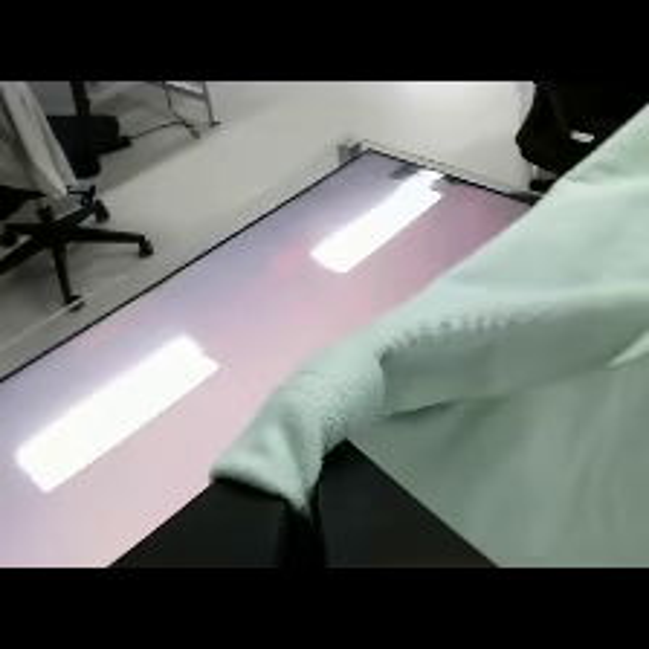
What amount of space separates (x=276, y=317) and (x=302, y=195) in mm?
359

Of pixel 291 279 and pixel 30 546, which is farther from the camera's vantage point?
pixel 291 279

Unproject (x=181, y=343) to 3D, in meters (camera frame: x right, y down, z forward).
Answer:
(-0.188, 0.013, 1.077)

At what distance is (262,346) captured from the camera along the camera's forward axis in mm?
1053

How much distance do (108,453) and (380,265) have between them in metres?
0.538

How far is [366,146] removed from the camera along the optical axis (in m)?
1.470

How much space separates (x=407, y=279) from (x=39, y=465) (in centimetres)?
62.2

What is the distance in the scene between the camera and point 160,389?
3.303 ft

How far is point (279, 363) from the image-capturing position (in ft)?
3.356

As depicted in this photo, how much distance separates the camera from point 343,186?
4.487 ft

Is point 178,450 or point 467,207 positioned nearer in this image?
point 178,450

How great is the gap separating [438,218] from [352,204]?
0.554 feet

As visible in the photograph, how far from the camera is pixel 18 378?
3.438 feet

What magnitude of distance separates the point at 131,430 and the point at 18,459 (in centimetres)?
15.2

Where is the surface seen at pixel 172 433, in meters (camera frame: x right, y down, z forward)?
(-0.176, 0.133, 0.944)

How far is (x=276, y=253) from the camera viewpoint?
1226 mm

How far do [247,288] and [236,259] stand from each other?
0.290 ft

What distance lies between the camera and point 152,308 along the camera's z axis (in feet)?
3.754

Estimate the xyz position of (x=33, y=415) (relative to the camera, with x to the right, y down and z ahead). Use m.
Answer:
(-0.383, 0.115, 0.989)

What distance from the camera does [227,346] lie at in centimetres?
106.0
